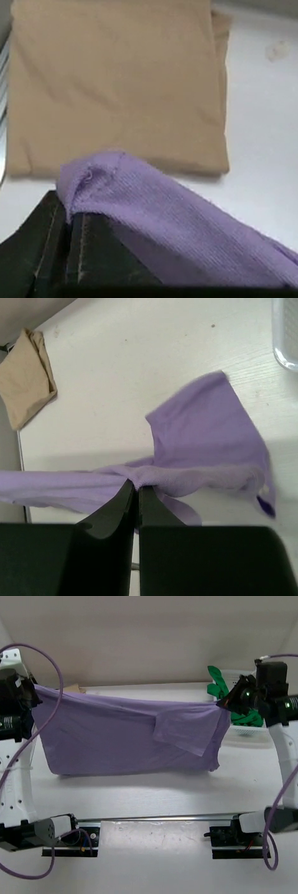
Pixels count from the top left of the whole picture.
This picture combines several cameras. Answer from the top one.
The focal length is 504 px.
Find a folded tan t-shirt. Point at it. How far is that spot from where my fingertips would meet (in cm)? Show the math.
Where the fingertips would meet: at (73, 204), depth ≈ 14.9 cm
Folded tan t-shirt: at (117, 79), depth ≈ 58.4 cm
Forward = object depth − fingertip depth = 58.4 − 14.9 = 43.5 cm
Right of the fingertips ≈ 3.5 cm
Down from the fingertips ≈ -9.6 cm
Straight-line distance = √(forward² + right² + down²) = √(43.5² + 3.5² + (-9.6)²) = 44.7 cm
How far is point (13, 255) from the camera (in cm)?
9.6
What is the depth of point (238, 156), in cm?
56.1
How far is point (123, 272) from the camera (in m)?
0.086
